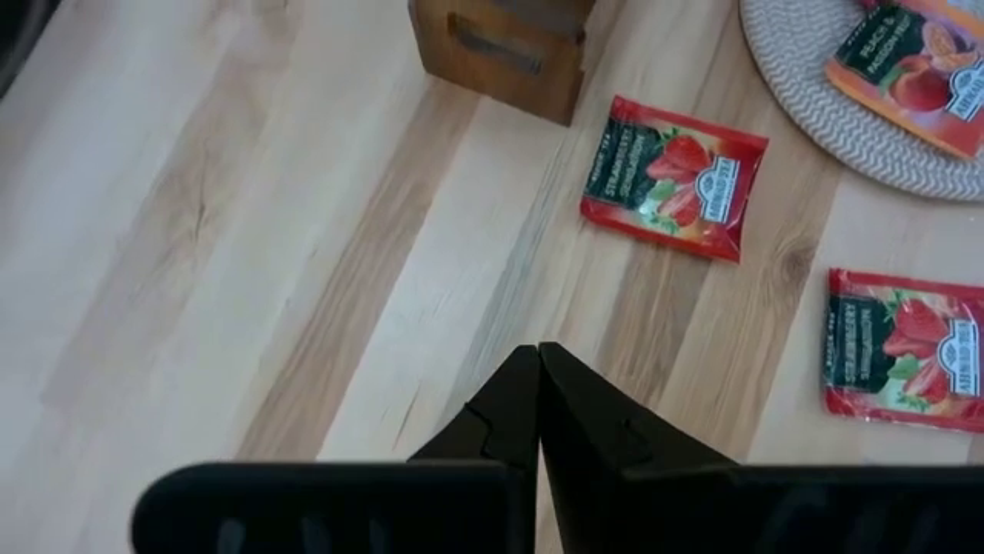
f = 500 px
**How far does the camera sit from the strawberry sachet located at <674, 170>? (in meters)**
Depth: 0.231 m.

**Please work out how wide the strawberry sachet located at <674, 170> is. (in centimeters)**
About 7.1 cm, judging by the image.

